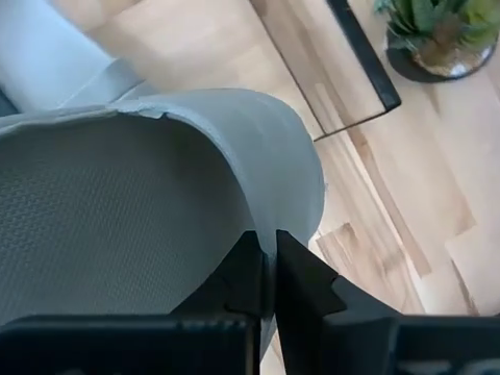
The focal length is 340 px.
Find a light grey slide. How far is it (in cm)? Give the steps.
Pixel: (56, 72)
Edges: (18, 107), (78, 29)
Span in the image = sqrt((78 - 18)^2 + (107 - 29)^2) = 98 px
Real span: about 8.8 cm
Distance = focal length * real span / span in the image = 340 * 8.8 / 98 = 30.5 cm
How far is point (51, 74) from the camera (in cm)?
30.2
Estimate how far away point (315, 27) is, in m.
0.382
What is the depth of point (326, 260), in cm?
38.7
